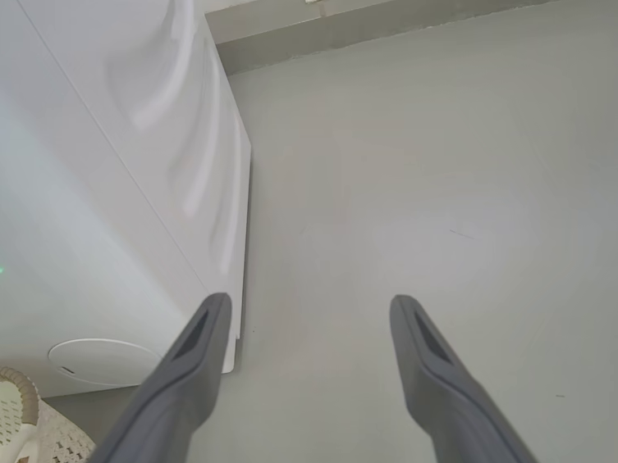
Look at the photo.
Query: how much farther is the point at <513, 120> compared to the point at <122, 134>
Result: 41.0 cm.
Query: Does the point at <346, 126> fall at a range of less than 110 cm from the camera? Return a boolean.
Result: True
Query: Which is nearest the camera out of the point at <538, 314> and the point at <563, 120>?
Result: The point at <538, 314>.
